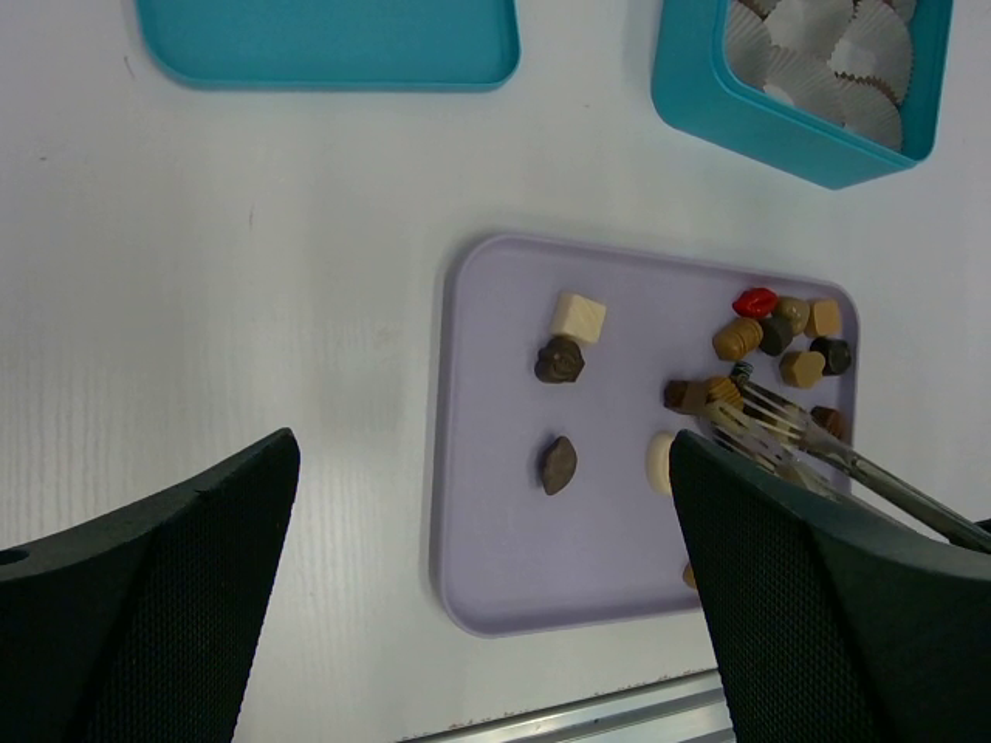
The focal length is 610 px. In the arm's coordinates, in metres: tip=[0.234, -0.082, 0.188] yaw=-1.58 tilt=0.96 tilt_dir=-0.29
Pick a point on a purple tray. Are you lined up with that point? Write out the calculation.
Purple tray: pixel (497, 525)
Going straight down, the gripper lands at: (359, 418)
Error right in the picture ~ 0.077 m
Error up in the picture ~ -0.060 m
Picture right, in the arm's axes = (cos(yaw), sin(yaw)) = (cos(-1.58), sin(-1.58)) = (-0.009, -1.000)
Picture up, in the arm's axes = (-sin(yaw), cos(yaw)) = (1.000, -0.009)
Move = error right * picture right + error up * picture up = 0.077 * (-0.009, -1.000) + (-0.060) * (1.000, -0.009) = (-0.061, -0.076) m
Goal = tip + move = (0.234, -0.082) + (-0.061, -0.076) = (0.173, -0.158) m
Length of the move = sqrt((-0.061)**2 + (-0.076)**2) = 0.097 m
Lined up (within 0.02 m)? 0.097 >= 0.02, so no
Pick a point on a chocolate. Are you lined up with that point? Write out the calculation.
Chocolate: pixel (736, 338)
Going straight down, the gripper lands at: (359, 418)
Error right in the picture ~ 0.234 m
Error up in the picture ~ 0.049 m
Picture right, in the arm's axes = (cos(yaw), sin(yaw)) = (cos(-1.58), sin(-1.58)) = (-0.009, -1.000)
Picture up, in the arm's axes = (-sin(yaw), cos(yaw)) = (1.000, -0.009)
Move = error right * picture right + error up * picture up = 0.234 * (-0.009, -1.000) + 0.049 * (1.000, -0.009) = (0.047, -0.234) m
Goal = tip + move = (0.234, -0.082) + (0.047, -0.234) = (0.281, -0.316) m
Length of the move = sqrt(0.047**2 + (-0.234)**2) = 0.239 m
Lined up (within 0.02 m)? 0.239 >= 0.02, so no
